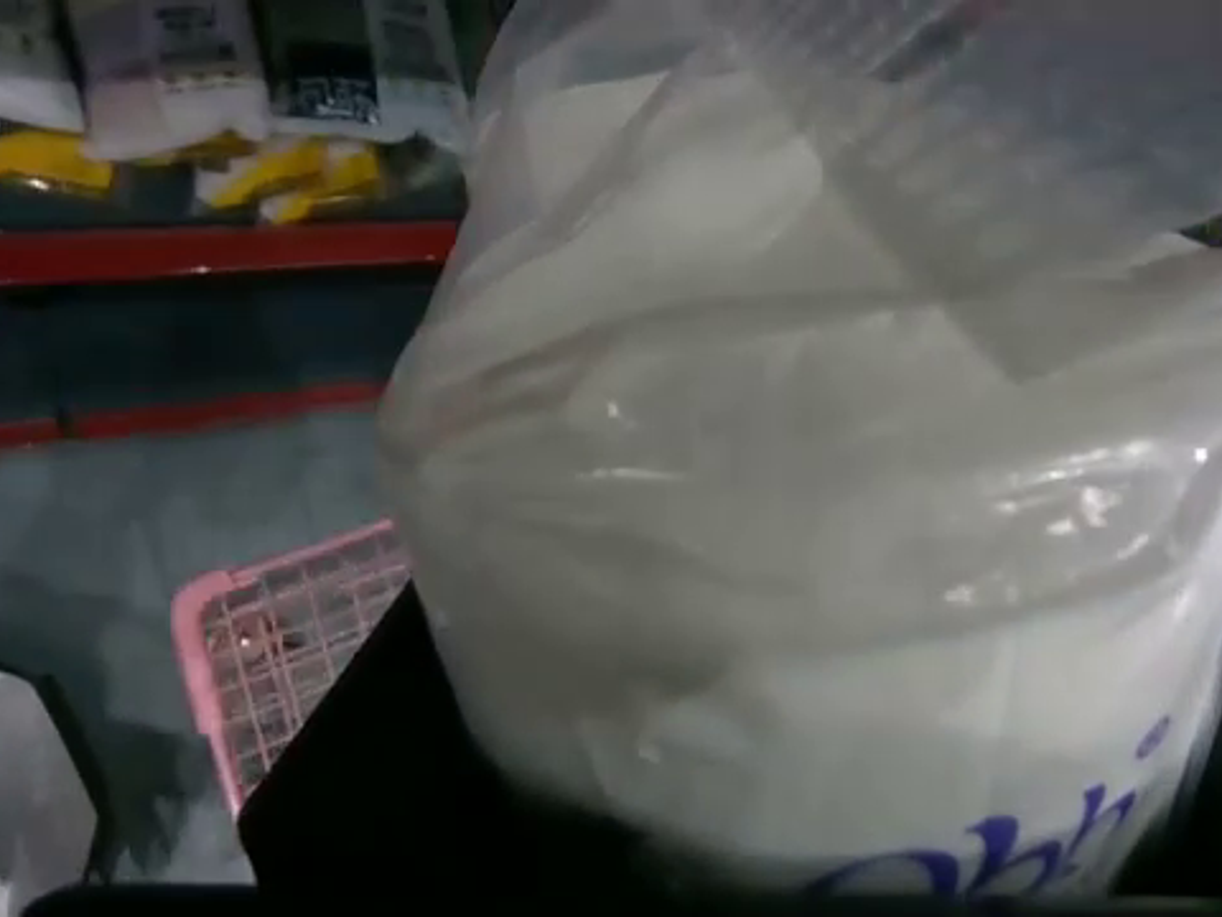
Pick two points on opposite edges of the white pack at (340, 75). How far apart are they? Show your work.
Physical size ≈ 13.7 cm
Edge pixels: (273, 75), (459, 75)
Size in pixels = 459 - 273 = 186 px
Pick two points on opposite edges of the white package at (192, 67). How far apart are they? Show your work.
Physical size ≈ 11.8 cm
Edge pixels: (88, 81), (258, 59)
Size in pixels = √((258 - 88)² + (81 - 59)²) = 171 px
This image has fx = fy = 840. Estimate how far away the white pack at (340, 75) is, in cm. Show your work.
Depth = focal length · physical size / size in pixels = 840 · 13.7 / 186 = 61.9 cm
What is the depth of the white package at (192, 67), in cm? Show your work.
Depth = focal length · physical size / size in pixels = 840 · 11.8 / 171 = 58.0 cm
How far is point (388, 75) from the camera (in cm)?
64.5
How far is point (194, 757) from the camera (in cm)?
101.3
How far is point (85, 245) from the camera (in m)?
0.630
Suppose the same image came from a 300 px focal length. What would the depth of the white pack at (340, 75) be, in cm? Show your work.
Depth = focal length · physical size / size in pixels = 300 · 13.7 / 186 = 22.1 cm
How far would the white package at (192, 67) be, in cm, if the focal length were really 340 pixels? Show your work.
Depth = focal length · physical size / size in pixels = 340 · 11.8 / 171 = 23.5 cm
